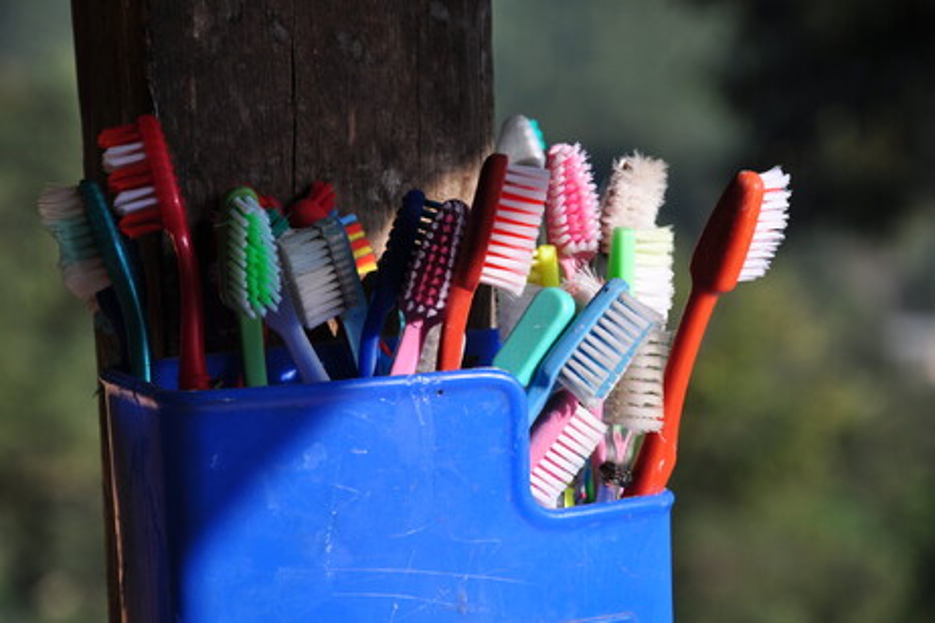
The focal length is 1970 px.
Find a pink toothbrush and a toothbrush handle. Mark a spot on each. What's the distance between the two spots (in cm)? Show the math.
Pink toothbrush: pixel (571, 207), depth ≈ 51.4 cm
Toothbrush handle: pixel (672, 397), depth ≈ 48.5 cm
Gap across the image ≈ 5.4 cm
Depth gap = 51.4 - 48.5 = 2.9 cm
Distance = sqrt(gap across the image^2 + depth gap^2) = sqrt(5.4^2 + 2.9^2) = 6.1 cm
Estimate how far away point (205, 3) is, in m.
0.491
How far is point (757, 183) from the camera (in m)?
0.470
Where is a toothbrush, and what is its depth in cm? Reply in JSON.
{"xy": [711, 278], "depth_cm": 47.8}
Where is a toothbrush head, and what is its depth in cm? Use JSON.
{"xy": [502, 225], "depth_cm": 47.1}
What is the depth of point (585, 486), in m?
0.513
